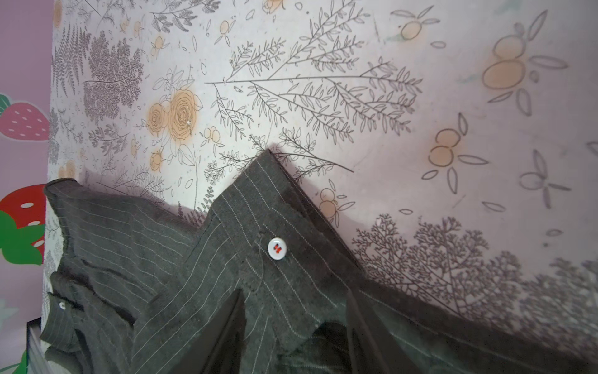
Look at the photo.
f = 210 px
[request] Please report the distance between the lens and the cuff seen at x=252, y=200. Give it in mm. No need to be exact.
[reply] I'd estimate 139 mm.
[request] Depth to the surface at x=508, y=278, please. Give it in mm. No need to be exact.
[reply] The surface at x=508, y=278 sits about 87 mm away.
[request] How far is the surface at x=261, y=120 from where the picture was taken? Give it in mm. No need to be exact.
[reply] About 146 mm from the camera.
[request] How far do you reckon the surface at x=242, y=33 is from the cuff seen at x=252, y=200? Give it in mm. No need to be exact.
[reply] Around 114 mm, point to point.
[request] What's the distance to the surface at x=426, y=62 from the camera position? Give it in mm. No need to be exact.
[reply] 99 mm from the camera.
[request] Which one is less deep in the scene, the surface at x=117, y=351 or the surface at x=242, y=33?
[reply] Should be the surface at x=242, y=33.
[request] Can you tell how far the surface at x=193, y=273 is from the camera? Give it in mm. No need to be exact.
[reply] I'd estimate 166 mm.
